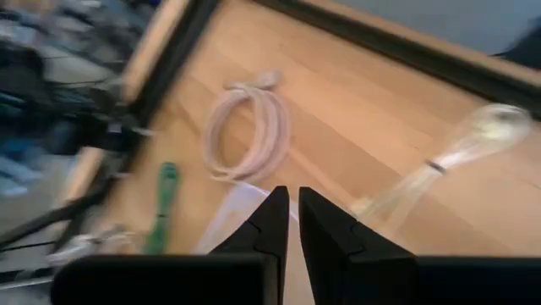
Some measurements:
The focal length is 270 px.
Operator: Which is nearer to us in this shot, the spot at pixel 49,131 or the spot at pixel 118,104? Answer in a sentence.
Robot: Between the spot at pixel 49,131 and the spot at pixel 118,104, the one more in the foreground is the spot at pixel 49,131.
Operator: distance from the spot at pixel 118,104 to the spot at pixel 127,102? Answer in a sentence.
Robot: The distance separating the spot at pixel 118,104 and the spot at pixel 127,102 is roughly 2.6 inches.
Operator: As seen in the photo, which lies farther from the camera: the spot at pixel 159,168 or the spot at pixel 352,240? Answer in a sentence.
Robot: Of the spot at pixel 159,168 and the spot at pixel 352,240, the more remote from the camera is the spot at pixel 159,168.
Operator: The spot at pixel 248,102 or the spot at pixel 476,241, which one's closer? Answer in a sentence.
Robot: Out of the spot at pixel 476,241 and the spot at pixel 248,102, closest to the camera is the spot at pixel 476,241.
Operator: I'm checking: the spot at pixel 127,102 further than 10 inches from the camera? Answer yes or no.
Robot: yes
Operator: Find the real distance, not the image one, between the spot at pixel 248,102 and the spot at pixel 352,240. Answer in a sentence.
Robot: Between the spot at pixel 248,102 and the spot at pixel 352,240, the distance is 14.7 inches.
